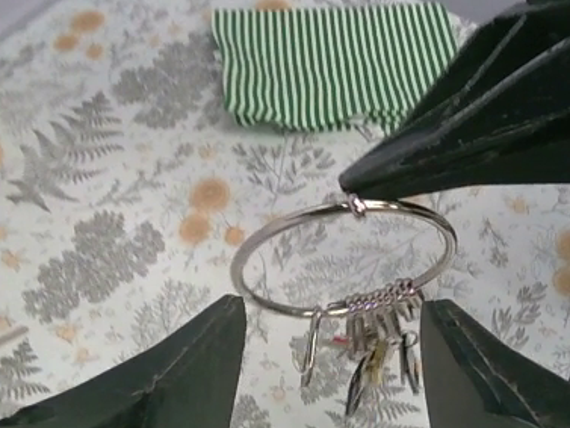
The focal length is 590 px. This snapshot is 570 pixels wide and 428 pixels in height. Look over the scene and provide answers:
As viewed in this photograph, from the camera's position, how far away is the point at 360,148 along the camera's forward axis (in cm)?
61.0

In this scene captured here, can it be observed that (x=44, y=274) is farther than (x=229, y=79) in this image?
No

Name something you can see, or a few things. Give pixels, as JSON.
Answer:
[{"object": "ring", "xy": [343, 257]}]

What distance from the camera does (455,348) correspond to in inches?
4.26

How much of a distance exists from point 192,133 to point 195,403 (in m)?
0.545

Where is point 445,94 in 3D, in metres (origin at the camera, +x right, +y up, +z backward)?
(0.055, 0.041, -0.198)

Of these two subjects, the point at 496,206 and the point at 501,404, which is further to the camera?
the point at 496,206

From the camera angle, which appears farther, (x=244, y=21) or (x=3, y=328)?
(x=244, y=21)

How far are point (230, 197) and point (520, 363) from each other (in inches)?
19.66

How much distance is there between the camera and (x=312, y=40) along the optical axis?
68.5cm

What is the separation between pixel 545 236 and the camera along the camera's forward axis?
0.542 m

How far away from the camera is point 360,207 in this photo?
0.195 meters

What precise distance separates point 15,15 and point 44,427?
784 millimetres

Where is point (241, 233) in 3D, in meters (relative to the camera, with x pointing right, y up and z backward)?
(-0.040, -0.019, -0.561)

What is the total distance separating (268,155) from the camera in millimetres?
611

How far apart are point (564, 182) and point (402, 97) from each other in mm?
475

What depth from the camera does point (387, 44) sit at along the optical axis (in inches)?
26.73

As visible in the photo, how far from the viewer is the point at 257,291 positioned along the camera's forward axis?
1.731ft
